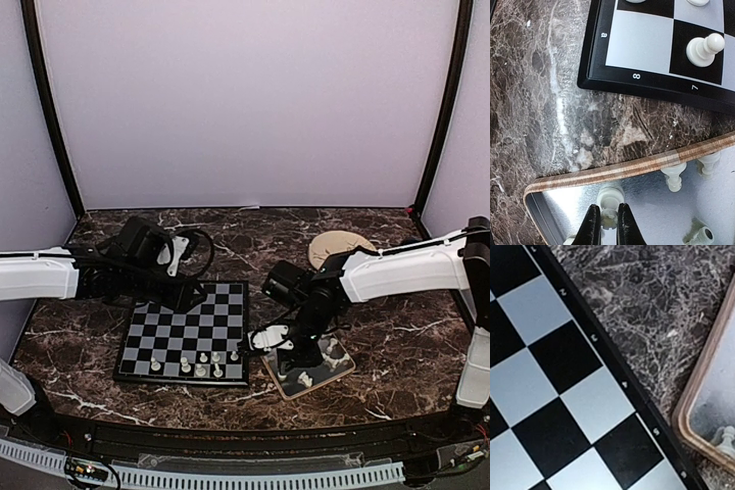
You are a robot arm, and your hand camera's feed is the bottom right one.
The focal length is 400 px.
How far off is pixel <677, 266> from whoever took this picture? 283mm
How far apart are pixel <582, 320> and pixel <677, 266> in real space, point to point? 97mm
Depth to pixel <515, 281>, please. 216mm
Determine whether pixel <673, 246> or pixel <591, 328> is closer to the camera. pixel <591, 328>
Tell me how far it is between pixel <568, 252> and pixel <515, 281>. 52mm
